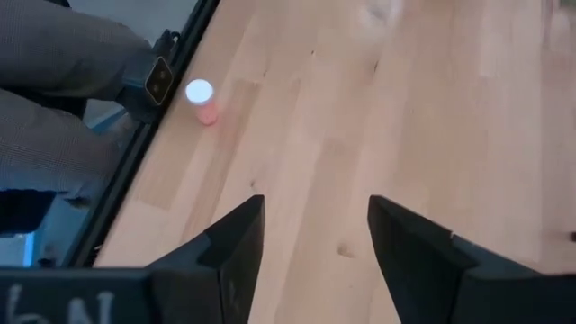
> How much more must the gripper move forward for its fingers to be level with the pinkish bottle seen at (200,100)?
Estimated 19.7 centimeters.
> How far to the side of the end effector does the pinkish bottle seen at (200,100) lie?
Maybe 10.0 centimeters left.
